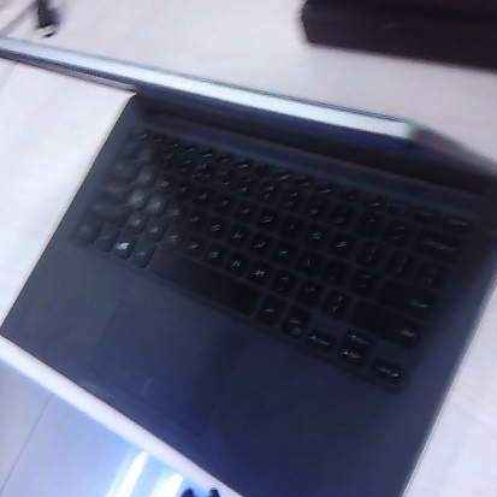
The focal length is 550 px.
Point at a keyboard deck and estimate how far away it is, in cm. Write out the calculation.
Position in the image: (337, 267)
Edges: (237, 313), (298, 172)
Apparent size = √((298 − 237)² + (313 − 172)²) = 154 px
Real size ≈ 10.2 cm
Depth = focal length × real size ÷ apparent size = 550 × 10.2 ÷ 154 = 36.4 cm
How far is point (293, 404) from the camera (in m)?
0.318
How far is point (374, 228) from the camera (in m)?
0.332
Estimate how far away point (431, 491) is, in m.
0.286
